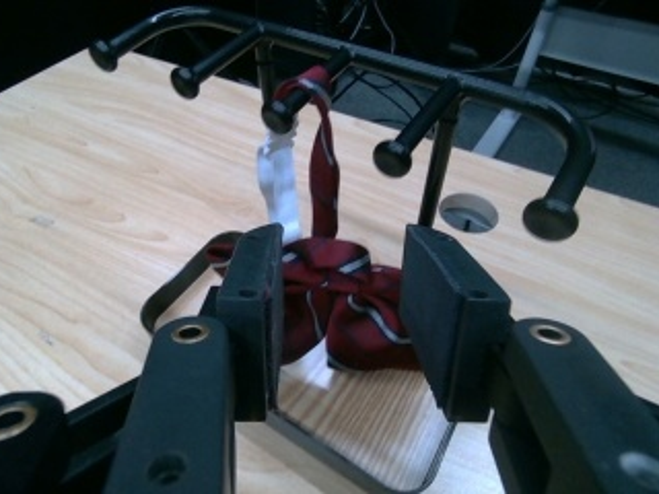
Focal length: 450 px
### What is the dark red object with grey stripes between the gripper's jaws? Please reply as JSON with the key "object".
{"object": "bow tie"}

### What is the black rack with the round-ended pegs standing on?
A wooden-looking table

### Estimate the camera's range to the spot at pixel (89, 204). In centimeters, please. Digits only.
38.8

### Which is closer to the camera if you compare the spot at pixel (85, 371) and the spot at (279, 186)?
spot at (279, 186)

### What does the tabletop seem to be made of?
Light wood or wood-look laminate

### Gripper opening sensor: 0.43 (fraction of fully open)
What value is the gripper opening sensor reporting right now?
0.43 of fully open

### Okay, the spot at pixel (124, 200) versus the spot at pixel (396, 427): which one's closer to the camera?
spot at pixel (396, 427)

